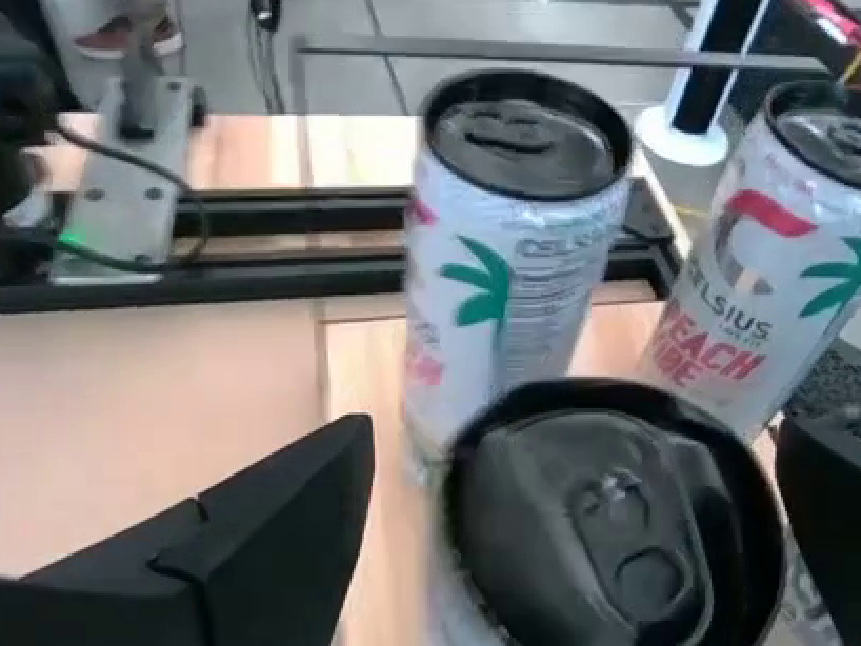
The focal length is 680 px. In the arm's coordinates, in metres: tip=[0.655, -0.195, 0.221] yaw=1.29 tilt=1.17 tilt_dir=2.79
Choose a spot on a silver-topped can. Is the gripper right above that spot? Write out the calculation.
Silver-topped can: pixel (613, 537)
Spot straight below the gripper: (583, 445)
Error right in the image ~ 0.003 m
Error up in the image ~ -0.017 m
Image right, in the arm's axes = (cos(yaw), sin(yaw)) = (cos(1.29), sin(1.29)) = (0.277, 0.961)
Image up, in the arm's axes = (-sin(yaw), cos(yaw)) = (-0.961, 0.277)
Move = error right * image right + error up * image up = 0.003 * (0.277, 0.961) + (-0.017) * (-0.961, 0.277) = (0.017, -0.002) m
Goal = tip + move = (0.655, -0.195) + (0.017, -0.002) = (0.672, -0.197) m
Length of the move = sqrt(0.017**2 + (-0.002)**2) = 0.017 m
Lined up (within 0.02 m)? 0.017 < 0.02, so yes
